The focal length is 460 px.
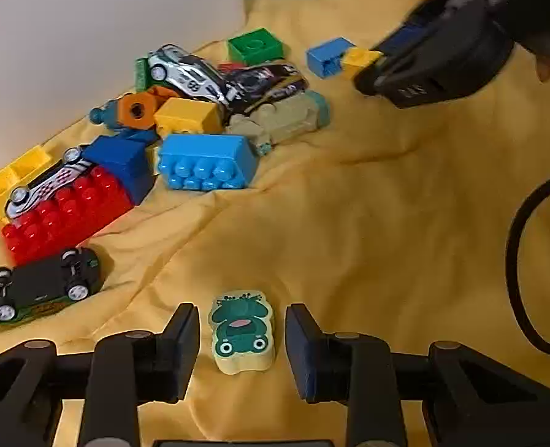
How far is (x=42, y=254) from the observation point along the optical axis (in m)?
0.219

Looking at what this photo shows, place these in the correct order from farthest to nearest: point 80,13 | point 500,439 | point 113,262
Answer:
1. point 80,13
2. point 113,262
3. point 500,439

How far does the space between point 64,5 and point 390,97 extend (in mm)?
205

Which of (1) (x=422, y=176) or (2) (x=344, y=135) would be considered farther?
(2) (x=344, y=135)

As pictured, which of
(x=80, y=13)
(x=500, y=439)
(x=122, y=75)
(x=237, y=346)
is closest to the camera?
(x=500, y=439)

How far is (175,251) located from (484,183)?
6.50 inches

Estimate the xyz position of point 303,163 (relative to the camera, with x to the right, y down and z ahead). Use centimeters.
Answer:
(1.5, -3.2, 24.6)

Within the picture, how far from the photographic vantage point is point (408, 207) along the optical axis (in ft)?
0.732

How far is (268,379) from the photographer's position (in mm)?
176

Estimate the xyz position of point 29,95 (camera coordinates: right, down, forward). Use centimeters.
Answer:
(-16.2, -8.5, 26.4)

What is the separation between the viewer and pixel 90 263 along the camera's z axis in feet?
0.705

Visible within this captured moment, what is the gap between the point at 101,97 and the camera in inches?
12.11

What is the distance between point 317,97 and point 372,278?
0.119 m

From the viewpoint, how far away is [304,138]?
265 millimetres

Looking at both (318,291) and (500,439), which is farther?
(318,291)

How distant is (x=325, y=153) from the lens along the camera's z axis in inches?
9.87

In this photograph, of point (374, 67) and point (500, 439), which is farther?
point (374, 67)

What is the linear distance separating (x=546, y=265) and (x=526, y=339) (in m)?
0.042

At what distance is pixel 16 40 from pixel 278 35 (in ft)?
0.656

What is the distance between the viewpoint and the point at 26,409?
0.067 metres

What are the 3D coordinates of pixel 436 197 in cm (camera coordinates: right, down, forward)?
(8.3, -1.3, 22.5)

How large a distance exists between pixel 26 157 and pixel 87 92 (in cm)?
6.8

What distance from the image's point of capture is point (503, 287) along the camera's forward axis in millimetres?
188
